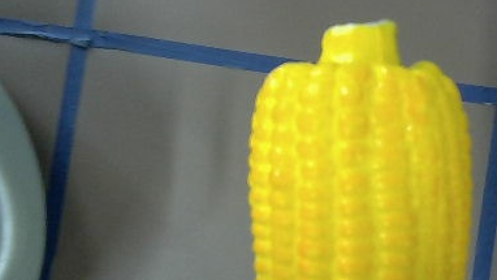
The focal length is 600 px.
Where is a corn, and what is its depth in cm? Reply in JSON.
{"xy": [358, 181], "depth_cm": 12.4}
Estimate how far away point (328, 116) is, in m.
0.126
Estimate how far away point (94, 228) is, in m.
0.339
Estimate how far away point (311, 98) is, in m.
0.128
